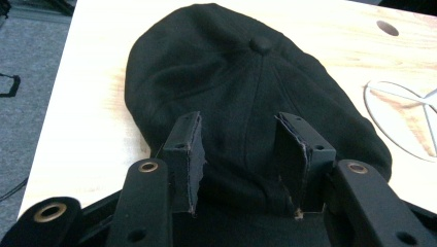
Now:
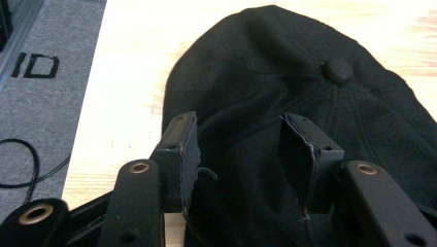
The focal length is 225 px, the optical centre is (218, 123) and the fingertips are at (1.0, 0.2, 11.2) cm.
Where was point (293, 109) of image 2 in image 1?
[230, 75]
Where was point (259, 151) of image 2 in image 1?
[206, 107]
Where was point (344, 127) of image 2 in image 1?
[269, 85]
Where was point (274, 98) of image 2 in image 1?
[216, 68]
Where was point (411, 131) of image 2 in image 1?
[324, 93]
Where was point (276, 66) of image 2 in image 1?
[217, 45]
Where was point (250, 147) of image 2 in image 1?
[199, 103]
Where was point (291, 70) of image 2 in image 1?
[229, 47]
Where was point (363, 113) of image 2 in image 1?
[282, 75]
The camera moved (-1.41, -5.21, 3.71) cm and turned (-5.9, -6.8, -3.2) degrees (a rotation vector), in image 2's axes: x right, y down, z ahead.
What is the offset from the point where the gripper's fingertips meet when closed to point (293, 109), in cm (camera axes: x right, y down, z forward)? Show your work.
In image 1: (230, 75)
Lens distortion: small
Without the rotation = (230, 75) rotated by (5.9, 6.8, 3.2) degrees = (261, 51)
Disparity in y = 51 − 109 = -58 px
Pixels from centre = 51 − 123 = -72 px
Depth = (focal length × move down − pixels from centre × move ahead) ÷ disparity = (225 × (-5.21) − (-72) × 3.71) ÷ (-58) = (-1172.25 − (-267.12)) ÷ (-58) = -905.13 ÷ (-58) = 15.6 cm
Right of the camera = (x − centre x) × depth ÷ focal length = (293 − 218) × 15.6 ÷ 225 = 5.2 cm
Down from the camera = (y − centre y) × depth ÷ focal length = (109 − 123) × 15.6 ÷ 225 = -1.0 cm
From the fingertips = (right, down, depth) − fingertips = (5.2, -1.0, 15.6) − (1.0, 0.2, 11.2) = (4.2, -1.2, 4.4) cm
Between the fingers? no
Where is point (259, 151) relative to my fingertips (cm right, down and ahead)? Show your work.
In image 1: (206, 107)
Lens distortion: small
Without the rotation = (206, 107) rotated by (5.9, 6.8, 3.2) degrees = (234, 84)
Disparity in y = 84 − 151 = -67 px
Pixels from centre = 84 − 123 = -39 px
Depth = (focal length × move down − pixels from centre × move ahead) ÷ disparity = (225 × (-5.21) − (-39) × 3.71) ÷ (-67) = (-1172.25 − (-144.69)) ÷ (-67) = -1027.56 ÷ (-67) = 15.3 cm
Right of the camera = (x − centre x) × depth ÷ focal length = (259 − 218) × 15.3 ÷ 225 = 2.8 cm
Down from the camera = (y − centre y) × depth ÷ focal length = (151 − 123) × 15.3 ÷ 225 = 1.9 cm
From the fingertips = (right, down, depth) − fingertips = (2.8, 1.9, 15.3) − (1.0, 0.2, 11.2) = (1.8, 1.7, 4.1) cm
Between the fingers? no
